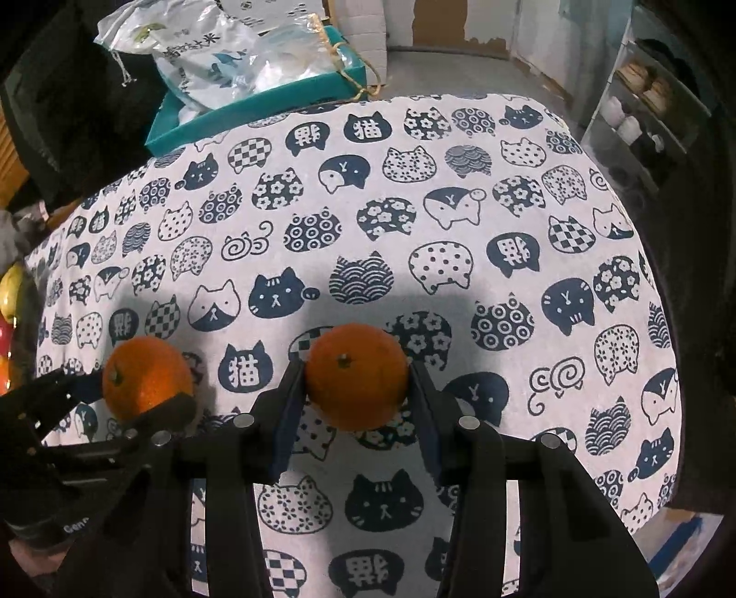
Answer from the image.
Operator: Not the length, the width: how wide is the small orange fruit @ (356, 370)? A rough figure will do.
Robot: 4 centimeters
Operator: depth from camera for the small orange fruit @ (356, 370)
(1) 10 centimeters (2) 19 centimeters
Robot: 1
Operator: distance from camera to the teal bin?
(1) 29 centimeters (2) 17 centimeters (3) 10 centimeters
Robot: 1
